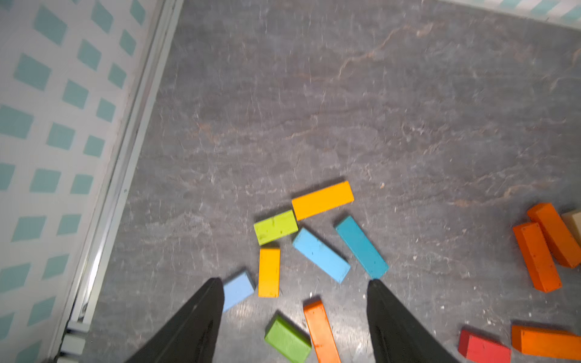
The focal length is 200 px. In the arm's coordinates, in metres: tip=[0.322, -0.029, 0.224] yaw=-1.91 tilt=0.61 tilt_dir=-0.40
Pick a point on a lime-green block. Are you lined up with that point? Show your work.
Lime-green block: at (279, 226)
Going straight down, the gripper lands at: (287, 234)
Offset right in the image ~ -0.012 m
Offset up in the image ~ 0.012 m
Image right, in the arm's axes = (cos(yaw), sin(yaw)) = (cos(-1.91), sin(-1.91)) = (-0.333, -0.943)
Image up, in the arm's axes = (-sin(yaw), cos(yaw)) = (0.943, -0.333)
Move = offset right * image right + offset up * image up = -0.012 * (-0.333, -0.943) + 0.012 * (0.943, -0.333) = (0.015, 0.007) m
Target = tip + move = (0.322, -0.029) + (0.015, 0.007) = (0.337, -0.022) m
Length of the move = sqrt(0.015**2 + 0.007**2) = 0.017 m
Lined up (within 0.02 m)? 0.017 < 0.02, so yes
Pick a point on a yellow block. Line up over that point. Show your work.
Yellow block: at (336, 195)
Going straight down, the gripper lands at: (287, 234)
Offset right in the image ~ 0.072 m
Offset up in the image ~ 0.053 m
Image right, in the arm's axes = (cos(yaw), sin(yaw)) = (cos(-1.91), sin(-1.91)) = (-0.333, -0.943)
Image up, in the arm's axes = (-sin(yaw), cos(yaw)) = (0.943, -0.333)
Move = offset right * image right + offset up * image up = 0.072 * (-0.333, -0.943) + 0.053 * (0.943, -0.333) = (0.026, -0.086) m
Target = tip + move = (0.322, -0.029) + (0.026, -0.086) = (0.348, -0.115) m
Length of the move = sqrt(0.026**2 + (-0.086)**2) = 0.090 m
Lined up already (within 0.02 m)? 0.090 >= 0.02, so no
